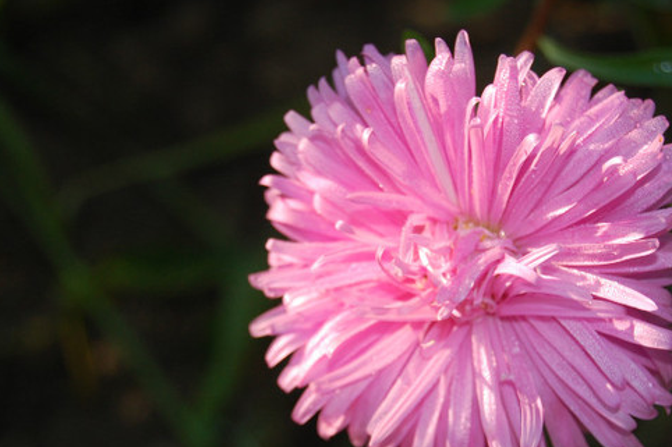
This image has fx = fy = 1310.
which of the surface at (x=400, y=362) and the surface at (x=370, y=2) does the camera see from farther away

surface at (x=370, y=2)

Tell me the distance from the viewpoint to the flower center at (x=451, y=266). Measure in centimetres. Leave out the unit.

20.3

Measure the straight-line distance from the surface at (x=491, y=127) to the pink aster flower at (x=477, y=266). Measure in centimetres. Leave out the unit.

2.2

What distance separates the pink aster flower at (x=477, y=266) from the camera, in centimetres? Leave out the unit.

20.2

